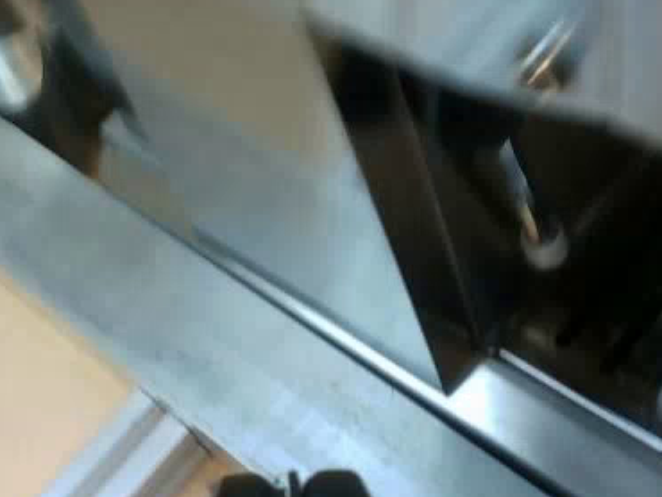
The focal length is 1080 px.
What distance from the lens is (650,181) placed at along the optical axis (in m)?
0.37

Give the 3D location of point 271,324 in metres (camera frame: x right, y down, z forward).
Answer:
(-0.020, 0.026, 0.371)

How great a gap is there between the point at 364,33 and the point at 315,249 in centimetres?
12.4

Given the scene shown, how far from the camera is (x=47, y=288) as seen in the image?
40.2 cm

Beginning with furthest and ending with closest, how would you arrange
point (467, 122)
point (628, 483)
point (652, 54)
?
point (628, 483) → point (467, 122) → point (652, 54)

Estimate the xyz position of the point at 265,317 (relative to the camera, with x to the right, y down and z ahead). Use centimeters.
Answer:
(-2.2, 2.4, 37.2)

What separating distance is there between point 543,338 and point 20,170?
221 millimetres

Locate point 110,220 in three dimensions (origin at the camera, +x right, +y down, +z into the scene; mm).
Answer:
(-84, -11, 412)

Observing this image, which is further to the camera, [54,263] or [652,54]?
[54,263]

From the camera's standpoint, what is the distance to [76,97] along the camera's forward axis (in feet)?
1.47

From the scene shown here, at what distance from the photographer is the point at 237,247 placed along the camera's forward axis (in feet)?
1.24

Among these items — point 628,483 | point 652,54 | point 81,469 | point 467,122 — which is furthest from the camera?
point 81,469

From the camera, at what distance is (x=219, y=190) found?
342mm

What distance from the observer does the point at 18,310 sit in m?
0.46

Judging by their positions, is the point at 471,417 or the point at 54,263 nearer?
the point at 471,417

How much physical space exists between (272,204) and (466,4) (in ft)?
0.48

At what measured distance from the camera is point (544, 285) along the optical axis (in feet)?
1.16

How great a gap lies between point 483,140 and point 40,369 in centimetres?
25.0

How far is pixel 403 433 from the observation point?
0.34m

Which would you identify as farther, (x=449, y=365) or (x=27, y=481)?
(x=27, y=481)

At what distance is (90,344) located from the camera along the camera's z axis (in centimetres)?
38.7

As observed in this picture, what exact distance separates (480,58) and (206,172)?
0.534ft
